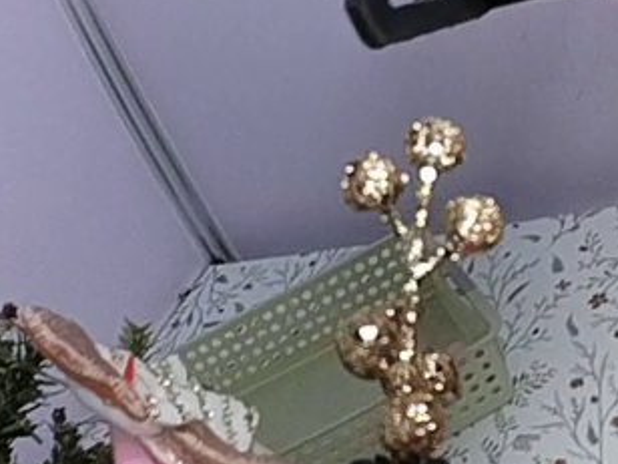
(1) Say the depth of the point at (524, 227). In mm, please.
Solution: About 727 millimetres
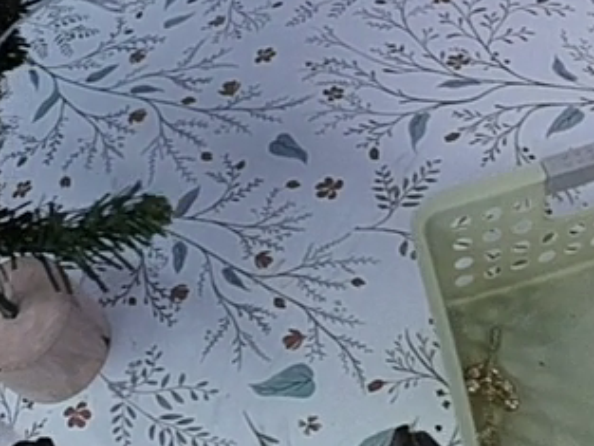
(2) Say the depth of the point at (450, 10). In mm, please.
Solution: About 462 millimetres
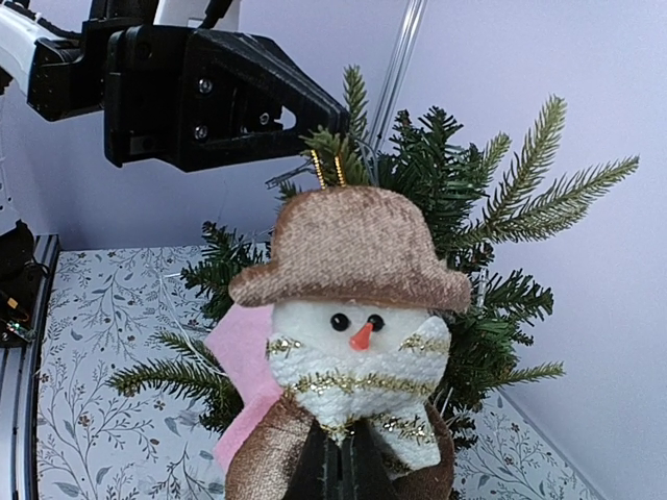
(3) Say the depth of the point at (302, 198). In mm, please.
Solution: About 92 millimetres
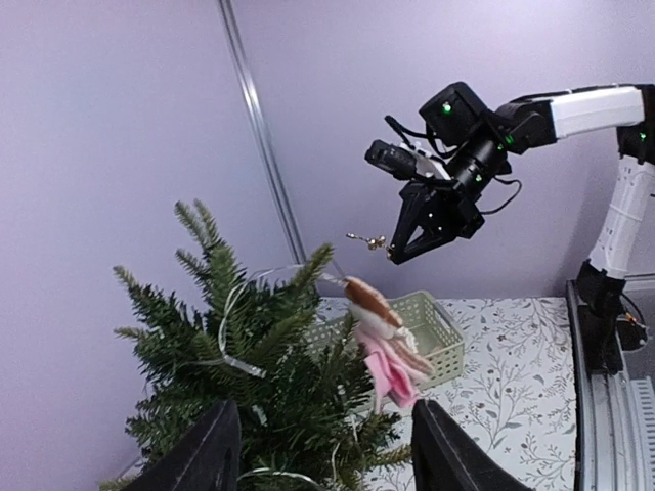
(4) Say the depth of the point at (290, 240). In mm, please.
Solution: About 1026 millimetres
